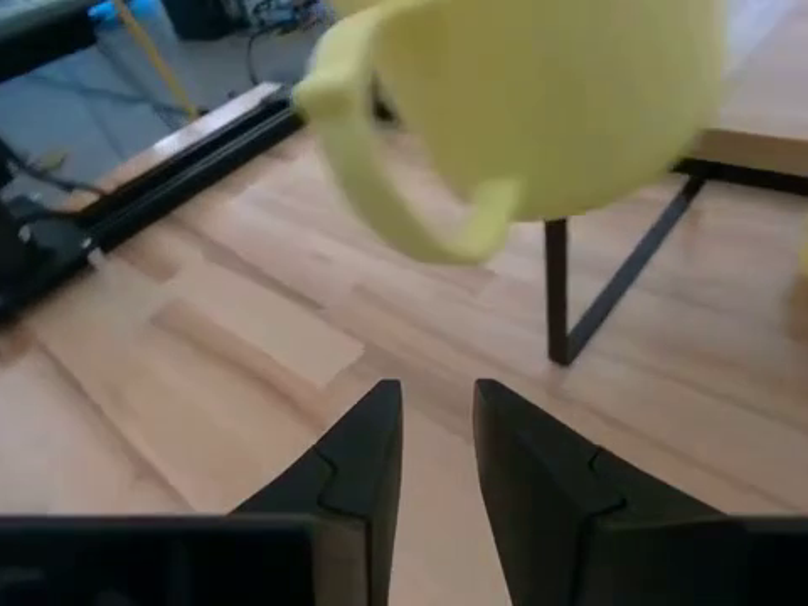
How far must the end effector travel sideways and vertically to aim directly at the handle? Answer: left: 22 mm; up: 57 mm
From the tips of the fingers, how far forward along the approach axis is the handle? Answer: 10 mm
